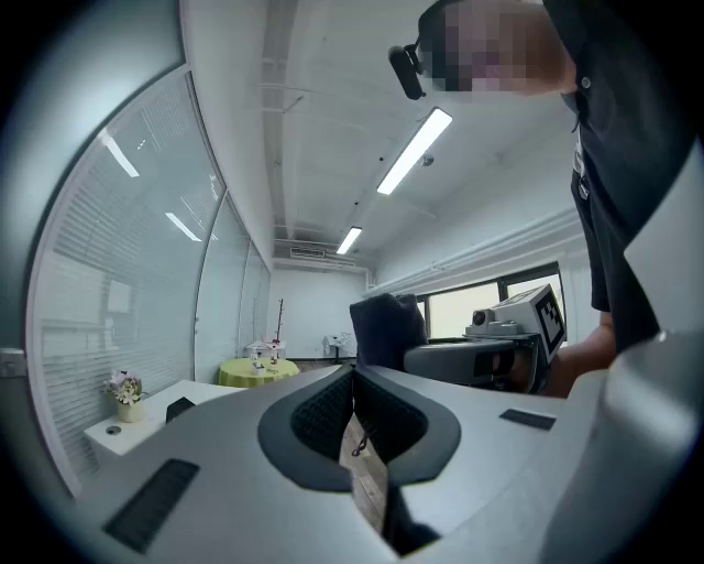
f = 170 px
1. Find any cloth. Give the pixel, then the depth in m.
[385, 329], 0.13 meters
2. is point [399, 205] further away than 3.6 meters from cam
No.
